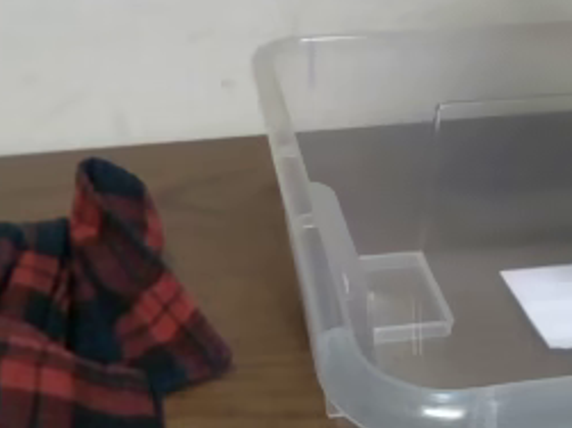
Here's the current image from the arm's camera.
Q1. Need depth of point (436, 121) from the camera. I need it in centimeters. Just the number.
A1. 40.4

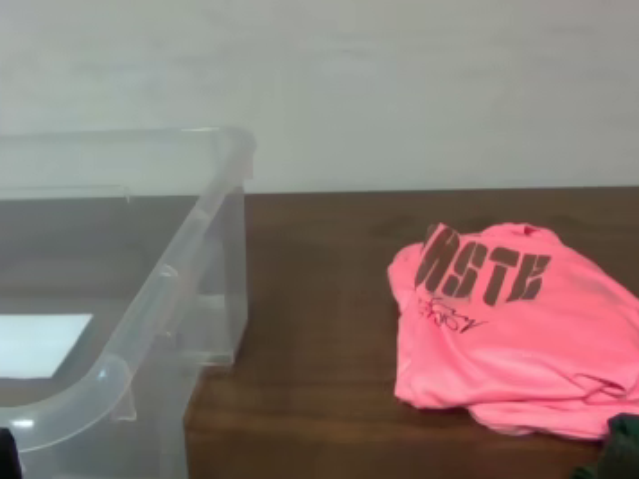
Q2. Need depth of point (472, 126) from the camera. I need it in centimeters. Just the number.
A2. 58.3

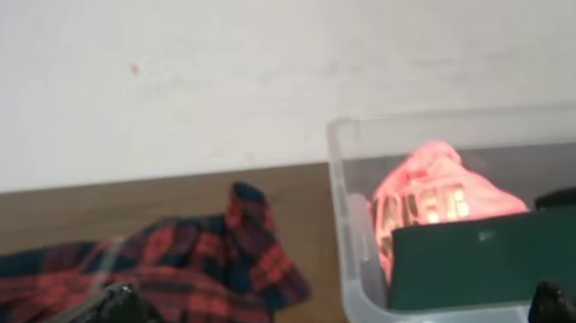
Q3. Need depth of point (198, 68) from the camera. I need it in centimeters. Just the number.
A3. 60.0

